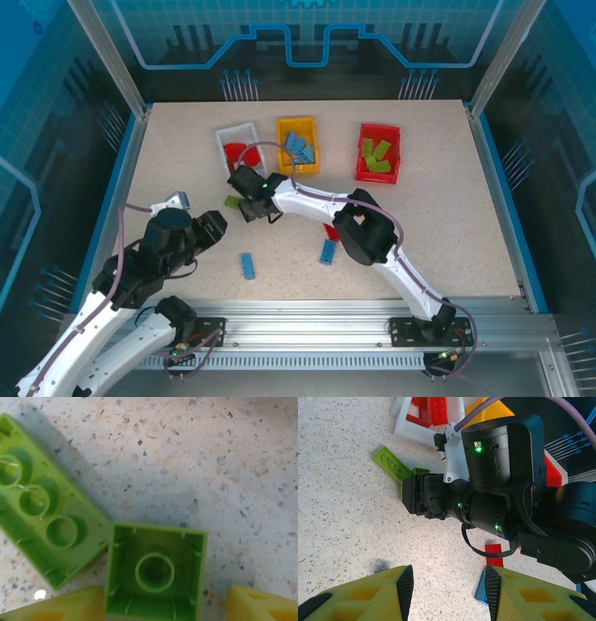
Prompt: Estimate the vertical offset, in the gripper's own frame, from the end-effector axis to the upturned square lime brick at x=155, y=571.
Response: 1.0 cm up.

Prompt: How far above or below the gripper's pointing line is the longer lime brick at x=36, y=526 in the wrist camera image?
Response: 2.9 cm up.

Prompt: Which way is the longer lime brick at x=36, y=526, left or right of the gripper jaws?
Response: Left.

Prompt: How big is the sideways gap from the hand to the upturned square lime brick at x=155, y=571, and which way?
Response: 0.4 cm left.

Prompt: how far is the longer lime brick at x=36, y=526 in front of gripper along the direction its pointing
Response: 0.9 cm.

